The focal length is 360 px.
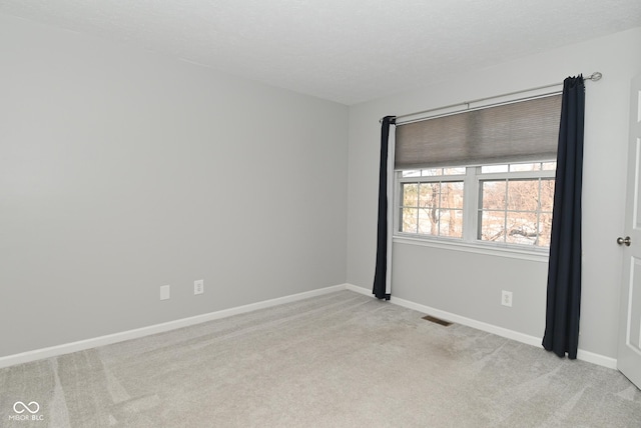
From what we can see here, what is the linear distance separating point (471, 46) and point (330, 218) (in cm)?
248

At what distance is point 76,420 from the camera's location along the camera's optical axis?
1.96 m

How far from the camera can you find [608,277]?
2711 mm

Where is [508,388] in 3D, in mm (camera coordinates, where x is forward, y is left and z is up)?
(2365, -1234, -1148)

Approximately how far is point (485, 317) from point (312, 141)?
105 inches

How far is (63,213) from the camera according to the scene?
2.77 metres

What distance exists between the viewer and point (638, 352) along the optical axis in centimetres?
238

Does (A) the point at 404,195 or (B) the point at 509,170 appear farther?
(A) the point at 404,195

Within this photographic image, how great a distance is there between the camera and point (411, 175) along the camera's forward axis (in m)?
4.19

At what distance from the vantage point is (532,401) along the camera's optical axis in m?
2.22

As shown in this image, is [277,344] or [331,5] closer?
[331,5]

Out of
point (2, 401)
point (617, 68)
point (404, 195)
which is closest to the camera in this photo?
point (2, 401)

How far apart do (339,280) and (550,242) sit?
2.54 m

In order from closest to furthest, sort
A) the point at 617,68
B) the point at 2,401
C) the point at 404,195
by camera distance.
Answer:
the point at 2,401, the point at 617,68, the point at 404,195

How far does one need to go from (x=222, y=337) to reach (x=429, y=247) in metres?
2.30

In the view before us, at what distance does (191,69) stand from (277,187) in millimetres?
1458

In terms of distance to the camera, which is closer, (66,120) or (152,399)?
(152,399)

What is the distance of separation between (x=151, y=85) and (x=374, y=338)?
2959mm

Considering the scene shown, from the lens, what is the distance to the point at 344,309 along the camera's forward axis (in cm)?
397

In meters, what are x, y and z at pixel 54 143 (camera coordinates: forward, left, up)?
(2.71, 2.00, 0.53)

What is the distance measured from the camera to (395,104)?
13.8ft

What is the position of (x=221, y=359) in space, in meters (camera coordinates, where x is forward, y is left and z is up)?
(2.73, 0.75, -1.11)

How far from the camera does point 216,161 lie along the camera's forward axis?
11.7ft
